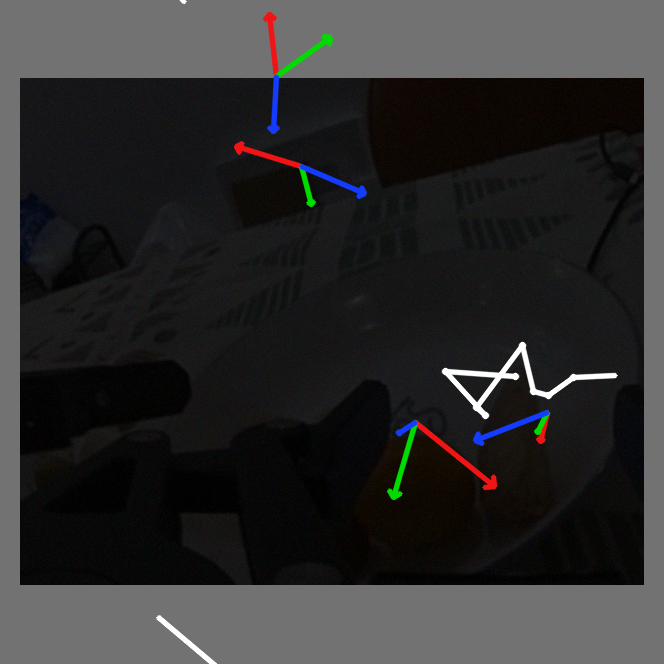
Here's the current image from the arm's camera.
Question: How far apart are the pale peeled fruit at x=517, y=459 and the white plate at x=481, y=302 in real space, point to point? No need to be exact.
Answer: roughly 120 millimeters

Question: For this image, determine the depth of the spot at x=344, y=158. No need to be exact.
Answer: roughly 1767 millimeters

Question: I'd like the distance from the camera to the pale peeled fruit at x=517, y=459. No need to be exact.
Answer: roughly 200 millimeters

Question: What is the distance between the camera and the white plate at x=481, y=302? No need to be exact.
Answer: roughly 305 millimeters

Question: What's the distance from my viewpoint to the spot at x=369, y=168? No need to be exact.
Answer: roughly 1769 millimeters

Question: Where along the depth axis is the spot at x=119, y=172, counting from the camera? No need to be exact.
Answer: roughly 1939 millimeters

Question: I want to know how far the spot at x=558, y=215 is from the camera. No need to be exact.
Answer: roughly 393 millimeters

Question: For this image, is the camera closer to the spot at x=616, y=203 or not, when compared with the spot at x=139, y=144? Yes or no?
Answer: yes

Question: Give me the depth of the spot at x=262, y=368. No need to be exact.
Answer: roughly 328 millimeters

